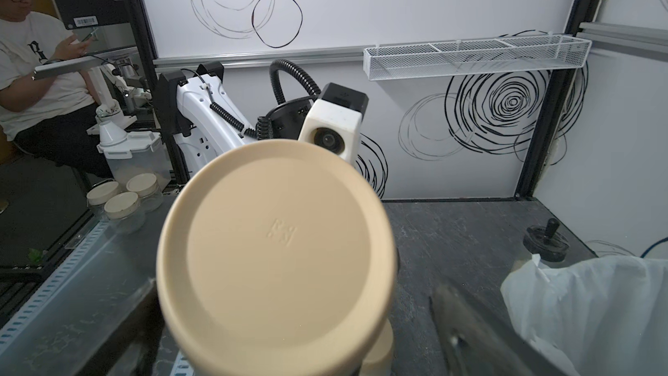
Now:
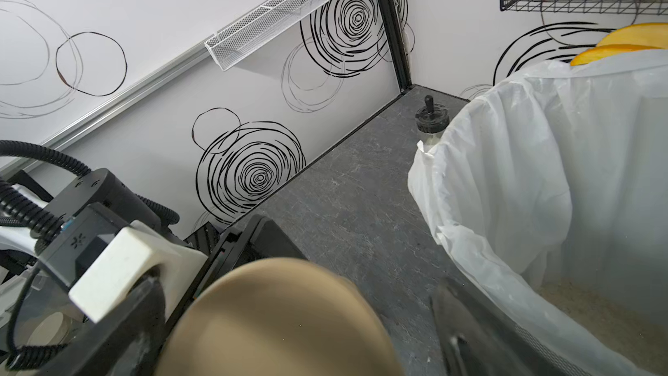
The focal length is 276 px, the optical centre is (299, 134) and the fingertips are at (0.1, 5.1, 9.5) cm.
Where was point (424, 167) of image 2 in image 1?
[535, 280]
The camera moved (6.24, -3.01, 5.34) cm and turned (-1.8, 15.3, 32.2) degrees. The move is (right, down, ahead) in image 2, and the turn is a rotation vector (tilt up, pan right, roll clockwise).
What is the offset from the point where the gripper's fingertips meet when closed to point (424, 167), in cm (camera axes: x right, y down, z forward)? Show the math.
Same point in image 1: (535, 280)
Lens distortion: small, but non-square pixels can throw off triangulation
Depth by eye ≈ 28.6 cm
Right of the camera ≈ 13.0 cm
Down from the camera ≈ 3.1 cm
From the fingertips = (right, down, depth) - fingertips = (13.0, 3.1, 28.6) - (0.1, 5.1, 9.5) = (12.9, -2.0, 19.1) cm
Between the fingers? no
